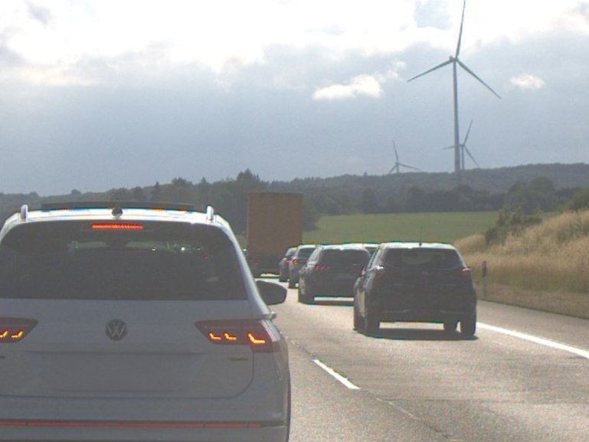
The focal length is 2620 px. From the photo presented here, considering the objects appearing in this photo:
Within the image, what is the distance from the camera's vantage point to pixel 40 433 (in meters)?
12.7

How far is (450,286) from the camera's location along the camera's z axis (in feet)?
134

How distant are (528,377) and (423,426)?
315 inches

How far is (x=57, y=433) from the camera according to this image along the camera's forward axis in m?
12.7

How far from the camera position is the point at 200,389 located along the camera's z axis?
12.7m

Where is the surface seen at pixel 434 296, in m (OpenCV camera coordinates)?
(2.15, 1.15, 40.65)

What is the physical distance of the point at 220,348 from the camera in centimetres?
1277

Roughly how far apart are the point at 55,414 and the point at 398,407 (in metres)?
11.2

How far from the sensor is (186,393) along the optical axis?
12.7 m

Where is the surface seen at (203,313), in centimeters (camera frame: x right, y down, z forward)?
(-44, 45, 1278)

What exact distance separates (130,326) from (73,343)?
29 cm

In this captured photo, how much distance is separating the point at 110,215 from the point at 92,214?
21cm

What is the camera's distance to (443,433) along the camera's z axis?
2058 cm

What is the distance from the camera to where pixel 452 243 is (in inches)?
1610

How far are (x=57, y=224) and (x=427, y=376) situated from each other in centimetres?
1562

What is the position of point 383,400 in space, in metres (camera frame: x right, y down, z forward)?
(0.82, 1.65, 24.31)

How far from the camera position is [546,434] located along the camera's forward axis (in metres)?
20.5
